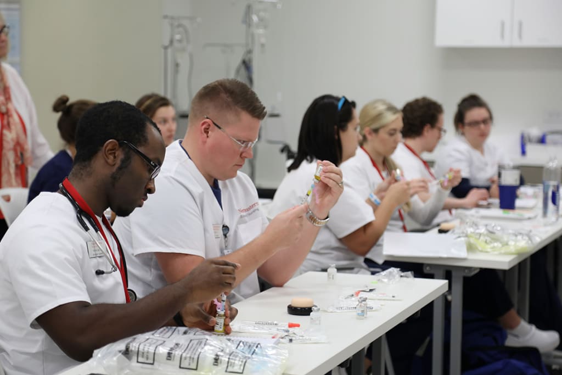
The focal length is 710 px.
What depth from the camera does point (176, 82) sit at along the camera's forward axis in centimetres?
630

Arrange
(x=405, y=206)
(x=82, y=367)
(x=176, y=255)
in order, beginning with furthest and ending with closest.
1. (x=405, y=206)
2. (x=176, y=255)
3. (x=82, y=367)

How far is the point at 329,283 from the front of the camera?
2332 millimetres

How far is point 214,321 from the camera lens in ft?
5.42

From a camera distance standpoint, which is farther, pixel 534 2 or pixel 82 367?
pixel 534 2

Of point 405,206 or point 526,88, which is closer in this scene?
point 405,206

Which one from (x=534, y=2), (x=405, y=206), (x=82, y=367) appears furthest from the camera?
(x=534, y=2)

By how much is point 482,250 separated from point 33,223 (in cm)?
202

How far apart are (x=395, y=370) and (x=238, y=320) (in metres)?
1.50

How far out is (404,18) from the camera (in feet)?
23.0

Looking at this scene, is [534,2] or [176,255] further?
[534,2]

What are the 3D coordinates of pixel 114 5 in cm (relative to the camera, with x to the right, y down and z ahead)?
(-137, -150, 582)

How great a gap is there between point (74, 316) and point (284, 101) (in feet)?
20.4

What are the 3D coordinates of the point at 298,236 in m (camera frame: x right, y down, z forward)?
(0.05, 0.15, 2.17)

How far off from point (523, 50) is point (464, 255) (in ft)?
14.3

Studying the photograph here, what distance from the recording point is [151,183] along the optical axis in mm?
1602

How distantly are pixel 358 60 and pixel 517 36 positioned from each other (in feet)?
5.35

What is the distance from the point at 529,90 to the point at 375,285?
494 centimetres

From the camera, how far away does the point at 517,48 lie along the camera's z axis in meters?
6.61

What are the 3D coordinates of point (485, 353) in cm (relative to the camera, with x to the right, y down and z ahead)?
(84, 68, 291)

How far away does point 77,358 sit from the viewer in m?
1.42

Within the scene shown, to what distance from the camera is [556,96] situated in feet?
21.4

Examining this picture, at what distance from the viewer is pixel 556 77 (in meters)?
6.54
